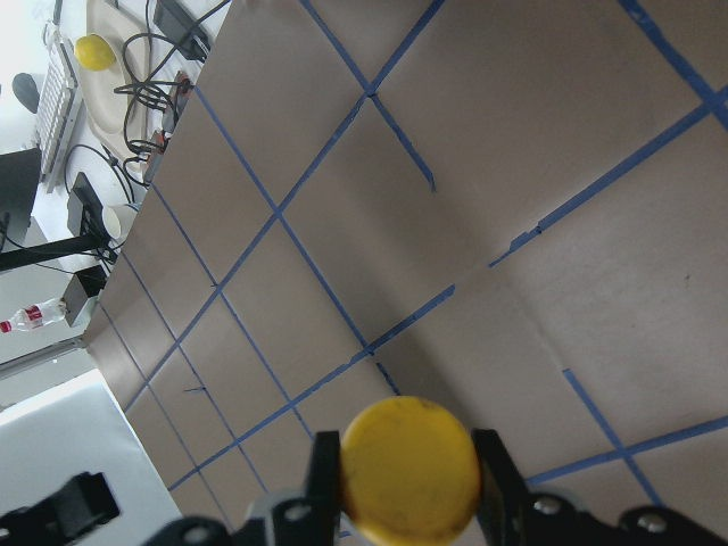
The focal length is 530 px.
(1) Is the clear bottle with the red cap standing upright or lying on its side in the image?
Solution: It appears on its side in the image, with its red cap pointing left.
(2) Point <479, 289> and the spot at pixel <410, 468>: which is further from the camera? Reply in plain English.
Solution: Of point <479, 289> and the spot at pixel <410, 468>, the more distant from the viewpoint is point <479, 289>.
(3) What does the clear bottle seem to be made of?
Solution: Clear plastic
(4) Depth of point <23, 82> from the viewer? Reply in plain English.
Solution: Point <23, 82> has a depth from the camera of 52.9 inches.
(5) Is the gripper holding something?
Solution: Yes, it is.
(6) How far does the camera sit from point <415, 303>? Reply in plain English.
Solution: The z-distance from the camera to point <415, 303> is 26.1 inches.
